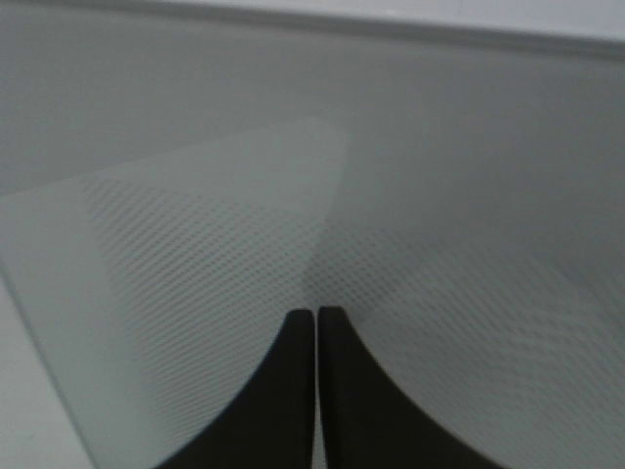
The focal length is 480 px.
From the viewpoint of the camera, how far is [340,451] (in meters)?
0.066

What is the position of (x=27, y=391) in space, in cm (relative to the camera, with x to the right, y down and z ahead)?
(-16.8, 10.6, 28.9)

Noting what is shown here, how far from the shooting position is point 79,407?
0.725 feet

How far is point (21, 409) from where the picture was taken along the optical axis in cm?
29.5

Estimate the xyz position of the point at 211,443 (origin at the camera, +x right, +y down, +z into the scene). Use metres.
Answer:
(-0.014, 0.032, 0.067)

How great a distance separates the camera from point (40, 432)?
29.1cm

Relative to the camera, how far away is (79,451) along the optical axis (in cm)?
28.3

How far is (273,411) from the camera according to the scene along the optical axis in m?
0.076

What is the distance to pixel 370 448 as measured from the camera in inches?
2.54

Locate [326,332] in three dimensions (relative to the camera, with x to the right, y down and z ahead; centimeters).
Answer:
(0.3, 2.5, 10.2)

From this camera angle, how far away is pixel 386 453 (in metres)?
0.063

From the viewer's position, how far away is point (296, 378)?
0.086 m
